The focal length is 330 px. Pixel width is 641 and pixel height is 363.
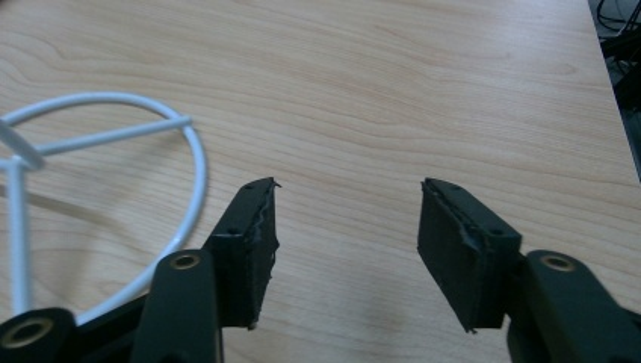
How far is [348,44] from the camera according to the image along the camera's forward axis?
228 mm

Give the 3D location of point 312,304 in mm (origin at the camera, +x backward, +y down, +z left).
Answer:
(-131, 49, 3)

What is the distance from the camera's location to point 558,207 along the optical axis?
15.9 cm

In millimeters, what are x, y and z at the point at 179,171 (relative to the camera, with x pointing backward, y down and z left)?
(-165, -5, 71)

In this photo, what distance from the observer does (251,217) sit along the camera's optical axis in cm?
7.8

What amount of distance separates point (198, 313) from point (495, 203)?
0.492 ft

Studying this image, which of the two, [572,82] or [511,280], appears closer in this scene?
[511,280]

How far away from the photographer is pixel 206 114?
7.41 inches

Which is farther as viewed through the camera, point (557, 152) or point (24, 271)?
point (557, 152)

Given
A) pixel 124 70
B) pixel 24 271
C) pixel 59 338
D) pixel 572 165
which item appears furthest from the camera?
pixel 124 70

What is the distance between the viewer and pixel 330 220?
0.499ft

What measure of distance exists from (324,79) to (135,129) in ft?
0.368

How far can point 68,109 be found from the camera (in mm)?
187

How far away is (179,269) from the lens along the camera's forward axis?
0.208ft

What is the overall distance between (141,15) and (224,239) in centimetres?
24.9

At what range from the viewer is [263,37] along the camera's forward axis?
232mm

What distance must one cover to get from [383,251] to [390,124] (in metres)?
0.077
